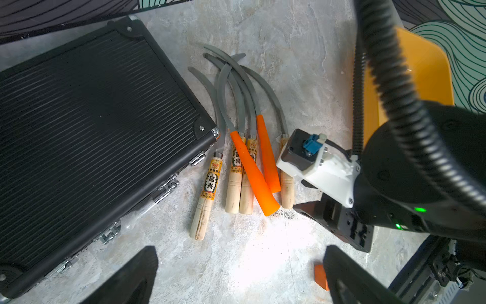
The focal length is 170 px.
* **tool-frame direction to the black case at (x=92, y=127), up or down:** Up.
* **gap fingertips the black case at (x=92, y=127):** 9.2 in.
